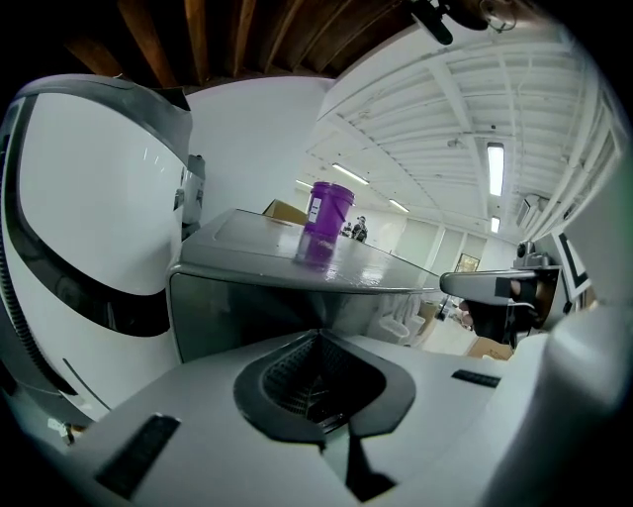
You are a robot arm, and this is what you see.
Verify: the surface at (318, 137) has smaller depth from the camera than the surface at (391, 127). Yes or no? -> No
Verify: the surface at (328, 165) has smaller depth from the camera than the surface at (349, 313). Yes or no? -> No
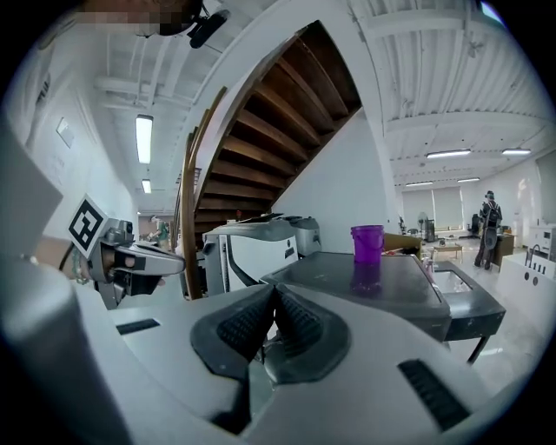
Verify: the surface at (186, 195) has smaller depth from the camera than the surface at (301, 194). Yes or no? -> Yes
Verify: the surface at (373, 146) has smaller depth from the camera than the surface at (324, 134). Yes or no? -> Yes
